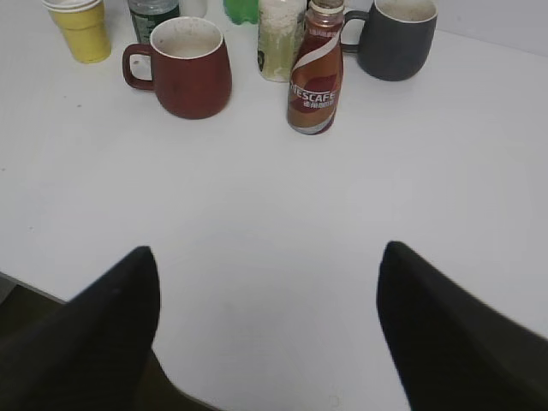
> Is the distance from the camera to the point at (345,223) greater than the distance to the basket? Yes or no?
No basket in view, so I can't say.
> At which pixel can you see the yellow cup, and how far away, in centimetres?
(81,26), 49.0 centimetres
